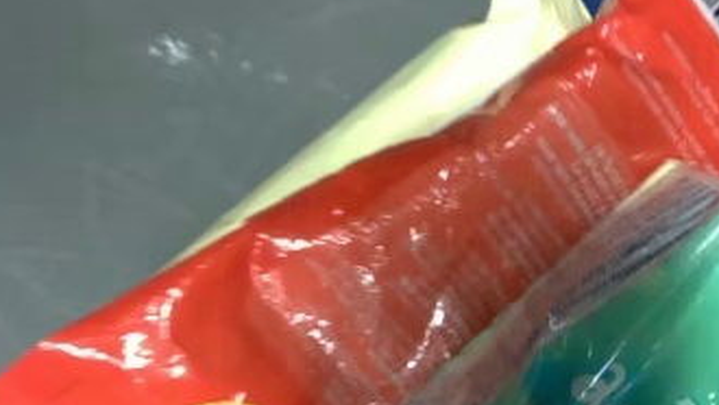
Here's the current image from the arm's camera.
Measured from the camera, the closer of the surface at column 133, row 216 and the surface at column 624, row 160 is the surface at column 624, row 160.
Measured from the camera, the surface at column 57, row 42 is 15.6 centimetres away.
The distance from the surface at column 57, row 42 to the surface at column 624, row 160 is 11.7 centimetres.
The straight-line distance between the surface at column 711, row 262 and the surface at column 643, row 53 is 3.7 centimetres.
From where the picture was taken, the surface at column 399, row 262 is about 10.9 centimetres away.
